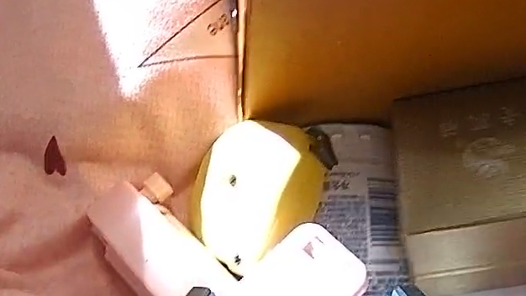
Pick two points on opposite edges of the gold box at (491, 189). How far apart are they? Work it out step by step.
True span ≈ 7.2 cm
Edges: (475, 85), (506, 287)
Span in pixels = √((506 − 475)² + (287 − 85)²) = 204 px
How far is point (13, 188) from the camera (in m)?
0.21
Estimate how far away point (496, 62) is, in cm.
20.3
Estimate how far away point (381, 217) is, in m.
0.22
